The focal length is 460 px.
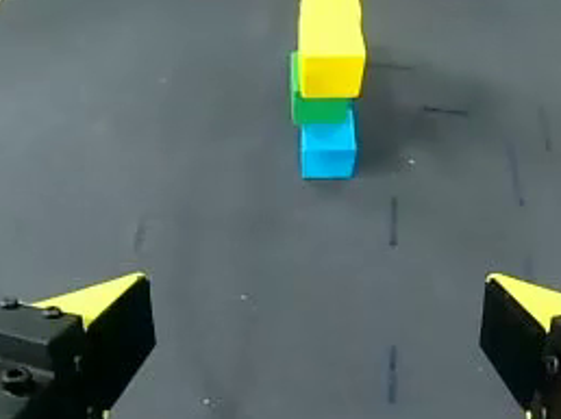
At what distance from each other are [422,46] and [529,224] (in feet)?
0.525

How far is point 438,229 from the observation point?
0.840 ft

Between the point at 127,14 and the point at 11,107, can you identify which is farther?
the point at 127,14

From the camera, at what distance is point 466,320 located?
23.1cm

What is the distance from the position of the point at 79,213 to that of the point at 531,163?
29.2 centimetres

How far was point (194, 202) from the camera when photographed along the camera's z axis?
0.271 meters

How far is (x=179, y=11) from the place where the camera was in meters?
0.350

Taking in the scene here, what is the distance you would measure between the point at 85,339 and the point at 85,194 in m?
0.214

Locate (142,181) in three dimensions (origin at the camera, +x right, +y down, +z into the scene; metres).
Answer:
(-0.086, -0.015, 0.278)

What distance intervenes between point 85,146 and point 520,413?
30.9 cm

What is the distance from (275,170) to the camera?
279 millimetres

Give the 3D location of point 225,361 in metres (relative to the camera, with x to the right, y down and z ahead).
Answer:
(-0.030, 0.079, 0.229)

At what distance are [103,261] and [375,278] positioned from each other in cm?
15.4

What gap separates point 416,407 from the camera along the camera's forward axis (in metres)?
0.212

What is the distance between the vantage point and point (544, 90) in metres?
0.299

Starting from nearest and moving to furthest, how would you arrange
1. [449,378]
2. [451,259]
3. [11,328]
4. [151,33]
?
[11,328]
[449,378]
[451,259]
[151,33]

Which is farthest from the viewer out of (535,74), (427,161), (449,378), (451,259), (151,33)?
(151,33)

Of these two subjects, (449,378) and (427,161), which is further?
(427,161)

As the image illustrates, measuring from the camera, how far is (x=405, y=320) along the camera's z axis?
23.4 cm

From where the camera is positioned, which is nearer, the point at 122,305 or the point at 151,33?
the point at 122,305

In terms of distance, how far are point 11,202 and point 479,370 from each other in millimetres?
300

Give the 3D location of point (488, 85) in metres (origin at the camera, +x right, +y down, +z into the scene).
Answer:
(0.152, -0.088, 0.303)

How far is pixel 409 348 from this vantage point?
0.744ft
